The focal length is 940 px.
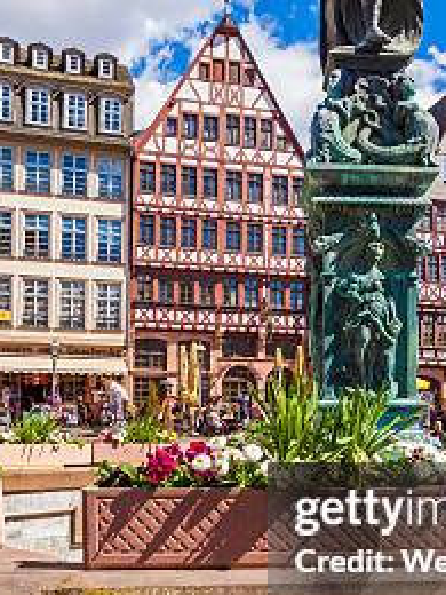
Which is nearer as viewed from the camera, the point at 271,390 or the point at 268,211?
the point at 271,390

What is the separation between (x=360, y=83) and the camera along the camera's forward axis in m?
7.98

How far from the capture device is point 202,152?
152ft

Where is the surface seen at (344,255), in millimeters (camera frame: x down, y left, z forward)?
(-341, -977, 7502)

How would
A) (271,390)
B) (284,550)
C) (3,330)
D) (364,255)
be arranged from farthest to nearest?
(3,330), (364,255), (271,390), (284,550)

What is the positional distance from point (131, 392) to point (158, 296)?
4736 mm

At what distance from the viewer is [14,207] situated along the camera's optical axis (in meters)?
45.7

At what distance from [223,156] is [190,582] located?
43603 mm

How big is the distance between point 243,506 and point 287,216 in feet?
143

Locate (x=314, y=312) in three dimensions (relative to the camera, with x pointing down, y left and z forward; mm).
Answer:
(120, -752, 7655)

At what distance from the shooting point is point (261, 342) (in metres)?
45.0

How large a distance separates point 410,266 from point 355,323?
72 centimetres

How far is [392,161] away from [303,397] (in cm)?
374

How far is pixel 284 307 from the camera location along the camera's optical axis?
46674 mm

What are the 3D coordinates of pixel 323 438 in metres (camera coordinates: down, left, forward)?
(0.58, -0.42, 3.89)

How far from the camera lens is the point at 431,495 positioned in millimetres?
3461

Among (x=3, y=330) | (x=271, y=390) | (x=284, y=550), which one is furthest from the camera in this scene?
(x=3, y=330)

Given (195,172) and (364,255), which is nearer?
(364,255)

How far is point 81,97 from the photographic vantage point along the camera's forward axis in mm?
46983

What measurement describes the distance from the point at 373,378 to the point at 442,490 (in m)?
3.89

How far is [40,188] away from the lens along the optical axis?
1812 inches

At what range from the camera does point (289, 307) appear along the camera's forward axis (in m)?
46.8

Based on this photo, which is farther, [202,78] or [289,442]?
[202,78]
